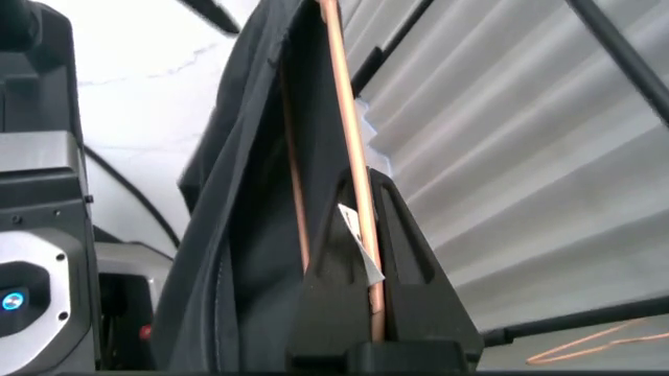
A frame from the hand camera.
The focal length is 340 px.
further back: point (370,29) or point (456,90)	Point (370,29).
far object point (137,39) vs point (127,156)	Point (137,39).
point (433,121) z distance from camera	5.0 feet.
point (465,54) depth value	4.4 feet.
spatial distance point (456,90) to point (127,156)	4.2 feet.
